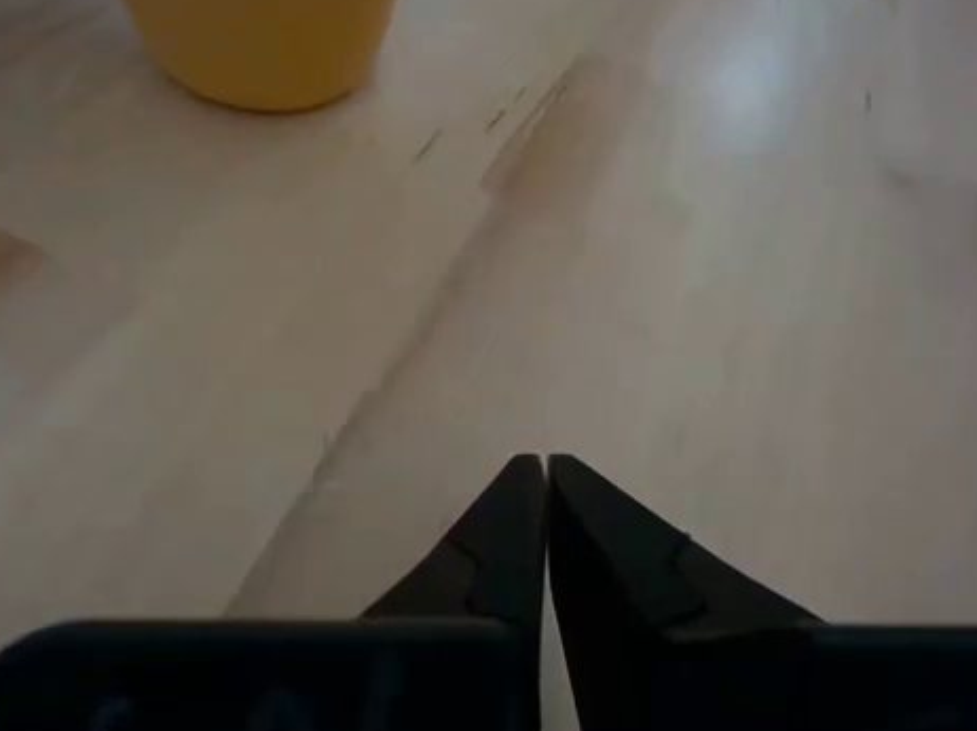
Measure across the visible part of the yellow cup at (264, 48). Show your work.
True size ≈ 5.2 cm
Endpoints: (151, 48), (377, 48)
Size in the image = 377 - 151 = 226 px
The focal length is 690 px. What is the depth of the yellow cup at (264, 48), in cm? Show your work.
Depth = focal length × true size / size in the image = 690 × 5.2 / 226 = 15.9 cm
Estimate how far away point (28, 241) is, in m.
0.135
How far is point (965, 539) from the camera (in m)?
0.139
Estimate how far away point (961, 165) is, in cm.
21.2
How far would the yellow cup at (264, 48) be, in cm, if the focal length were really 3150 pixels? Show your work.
Depth = focal length × true size / size in the image = 3150 × 5.2 / 226 = 72.5 cm
